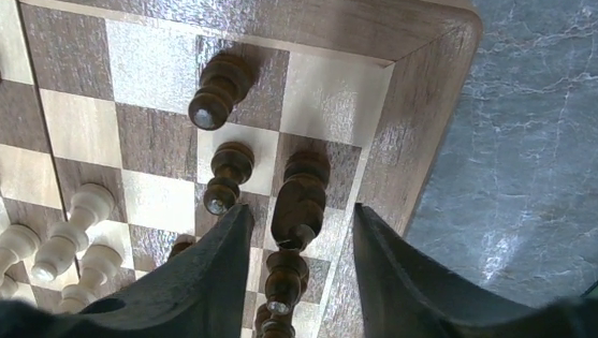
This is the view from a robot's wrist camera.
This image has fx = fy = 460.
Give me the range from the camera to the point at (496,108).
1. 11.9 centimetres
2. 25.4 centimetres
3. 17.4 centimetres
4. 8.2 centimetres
3. 17.4 centimetres
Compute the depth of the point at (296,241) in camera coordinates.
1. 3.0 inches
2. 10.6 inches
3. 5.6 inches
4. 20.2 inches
3. 5.6 inches
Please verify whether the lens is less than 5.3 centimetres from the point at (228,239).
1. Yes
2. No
2. No
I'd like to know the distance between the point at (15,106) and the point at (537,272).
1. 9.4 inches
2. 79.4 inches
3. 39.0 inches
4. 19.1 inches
1. 9.4 inches
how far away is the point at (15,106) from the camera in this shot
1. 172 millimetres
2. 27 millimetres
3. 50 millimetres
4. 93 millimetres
1. 172 millimetres
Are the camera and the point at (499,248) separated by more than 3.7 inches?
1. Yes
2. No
1. Yes
